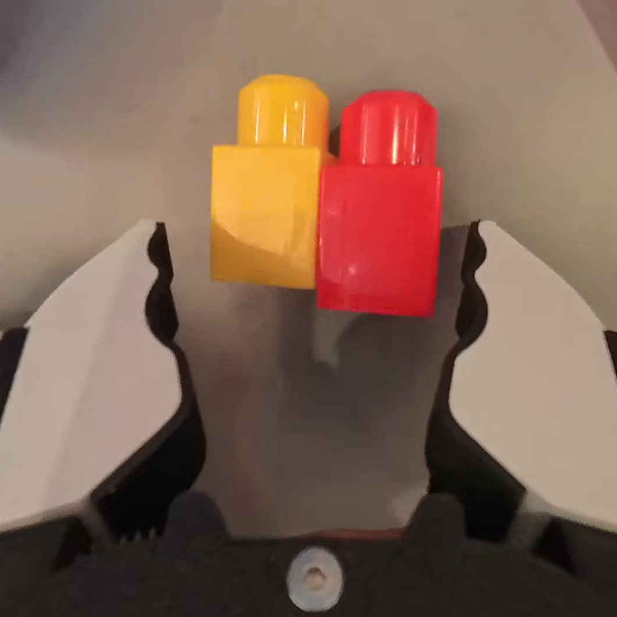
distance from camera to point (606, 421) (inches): 2.8
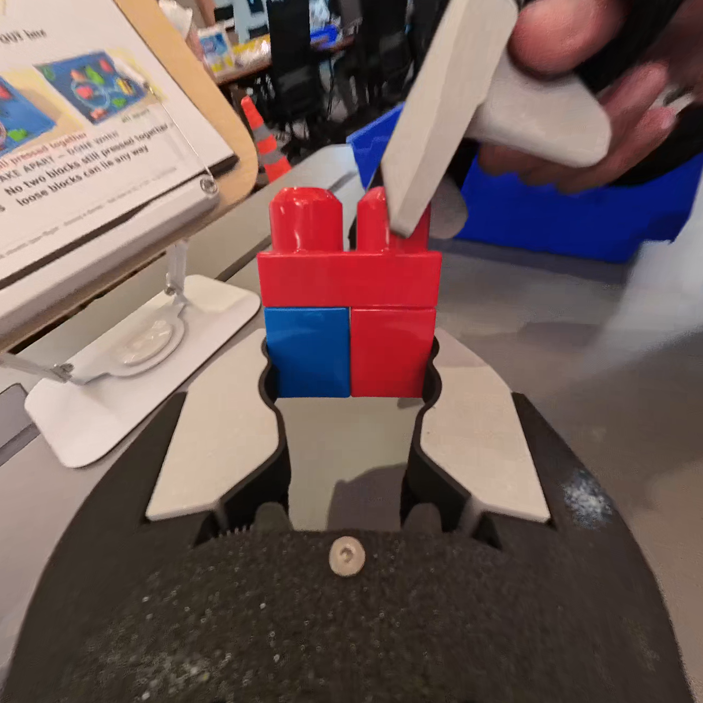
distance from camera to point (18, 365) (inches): 8.4
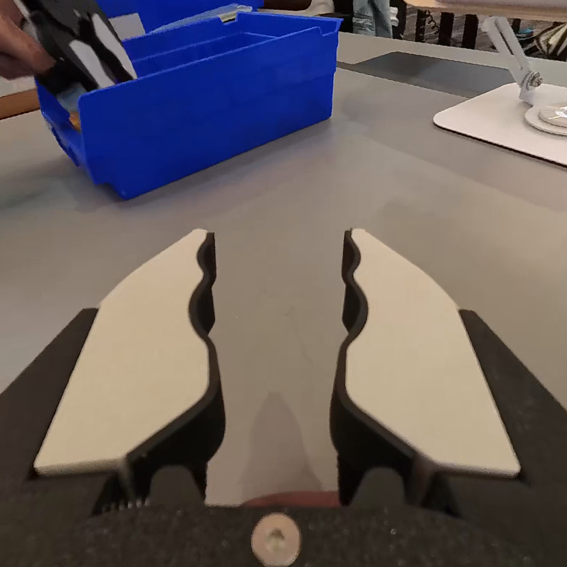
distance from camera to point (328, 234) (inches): 11.9
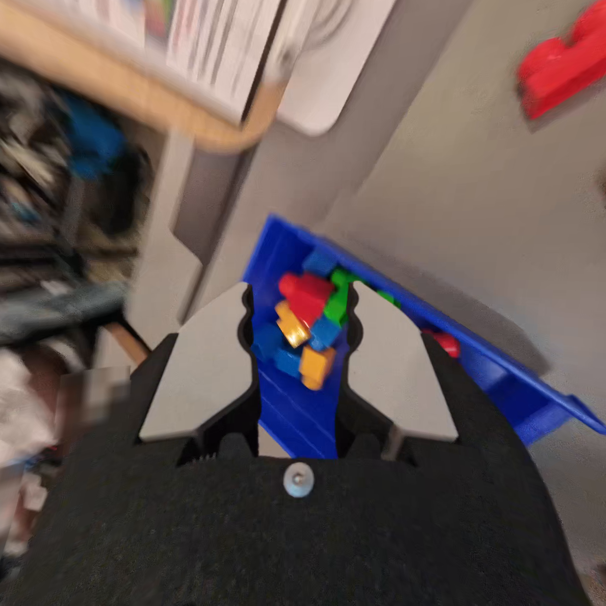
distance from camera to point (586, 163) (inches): 7.9
